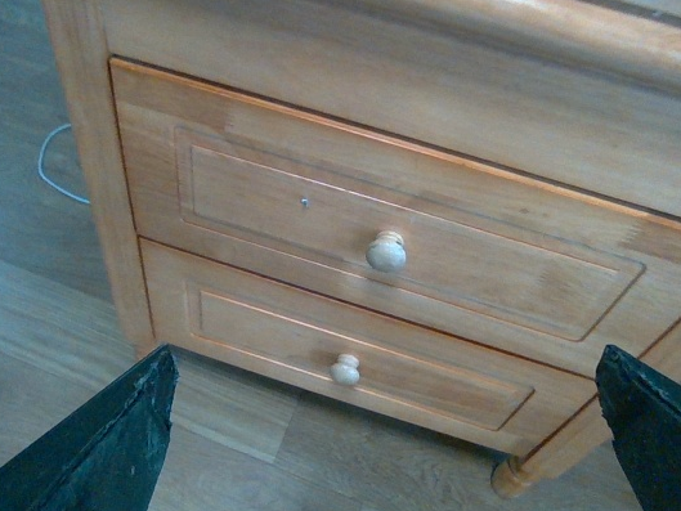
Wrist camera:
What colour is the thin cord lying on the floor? White or pale blue
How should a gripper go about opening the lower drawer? Grasp its round knob firmly and pull straight outward, slowly and evenly.
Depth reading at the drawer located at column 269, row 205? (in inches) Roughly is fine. 13 inches
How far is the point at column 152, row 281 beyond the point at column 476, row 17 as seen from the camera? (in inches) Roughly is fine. 9 inches
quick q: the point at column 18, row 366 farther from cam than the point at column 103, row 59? yes
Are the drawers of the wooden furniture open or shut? Both of the fully visible drawers are shut.
